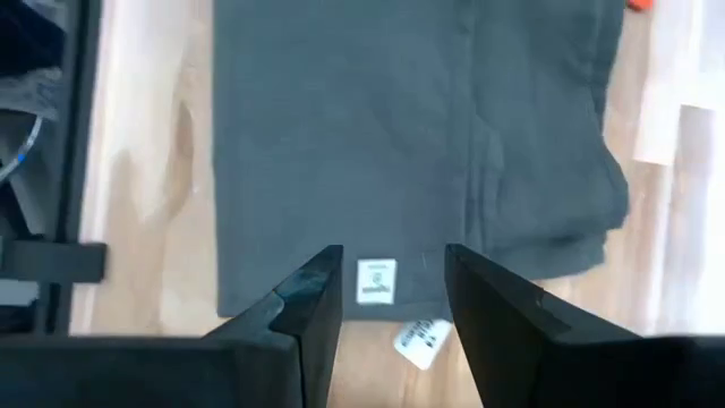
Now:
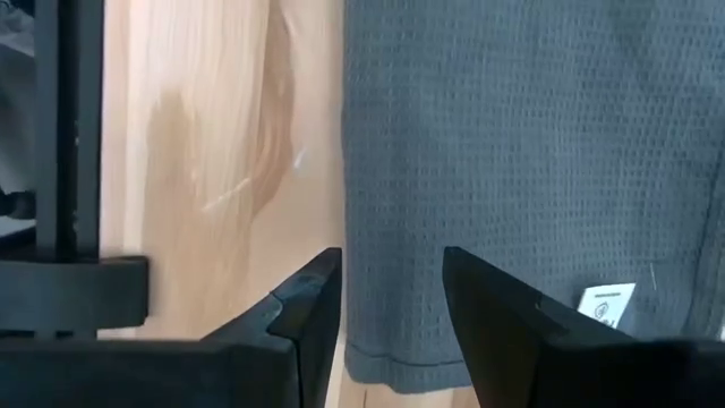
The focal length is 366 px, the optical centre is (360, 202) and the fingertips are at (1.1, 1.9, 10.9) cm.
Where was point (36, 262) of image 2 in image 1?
[43, 243]
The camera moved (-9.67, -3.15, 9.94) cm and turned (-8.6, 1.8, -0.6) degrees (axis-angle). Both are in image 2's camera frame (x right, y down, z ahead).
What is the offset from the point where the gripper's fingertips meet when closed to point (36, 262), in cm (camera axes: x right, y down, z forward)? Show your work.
In image 1: (43, 243)
Lens distortion: small
With the camera's turn undone = (43, 243) rotated by (8.6, -1.8, 0.6) degrees = (24, 185)
Shift in y = 185 - 262 = -77 px
Pixels from centre = 185 - 202 = -17 px
Depth = (focal length * move down - pixels from centre * move ahead) / shift = (366 * (-3.15) - (-17) * 9.94) / (-77) = (-1152.9 - (-168.98)) / (-77) = -983.92 / (-77) = 12.8 cm
Right of the camera: about -11.5 cm
Down from the camera: about 2.1 cm
Offset = (right, down, depth) - fingertips = (-11.5, 2.1, 12.8) - (1.1, 1.9, 10.9) = (-12.6, 0.2, 1.9) cm
Between the fingers? no
